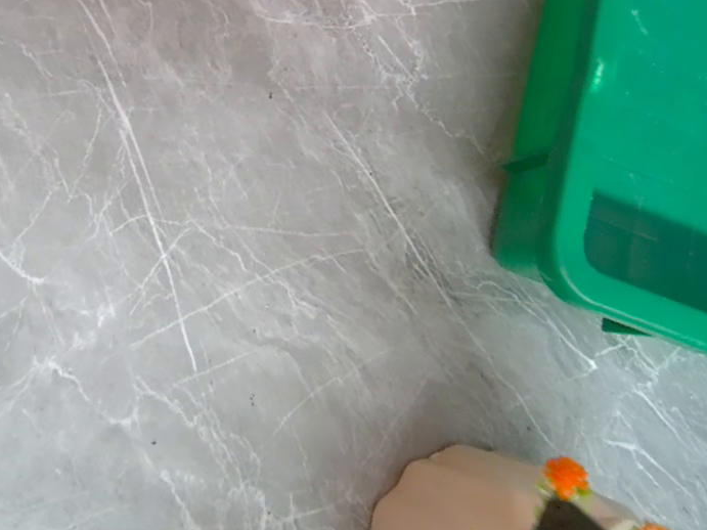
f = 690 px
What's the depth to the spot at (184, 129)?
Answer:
26.3 centimeters
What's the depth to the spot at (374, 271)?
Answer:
29.1 centimeters
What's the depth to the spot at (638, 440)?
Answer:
33.1 centimeters
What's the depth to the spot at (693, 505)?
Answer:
33.9 centimeters
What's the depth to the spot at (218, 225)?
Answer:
26.7 centimeters
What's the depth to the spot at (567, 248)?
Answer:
24.9 centimeters
